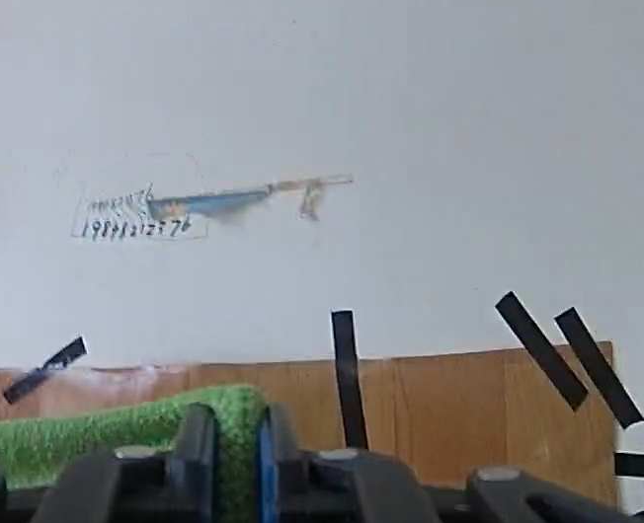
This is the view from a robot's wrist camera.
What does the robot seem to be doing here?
It seems to be holding or moving a green fuzzy cloth with its gripper.

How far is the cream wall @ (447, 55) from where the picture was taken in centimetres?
The depth is 55.1 centimeters.

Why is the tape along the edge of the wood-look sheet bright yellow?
The tape isn't yellow; the strips are black.

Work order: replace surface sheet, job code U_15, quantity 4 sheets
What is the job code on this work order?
The job code is U_15.

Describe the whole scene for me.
A dark gripper at the bottom of the view is next to a green fuzzy cloth, over a brown wood-look sheet held down with strips of black tape. Beyond the sheet is a plain pale surface with a row of handwritten digits and some blue and brownish marks on it.

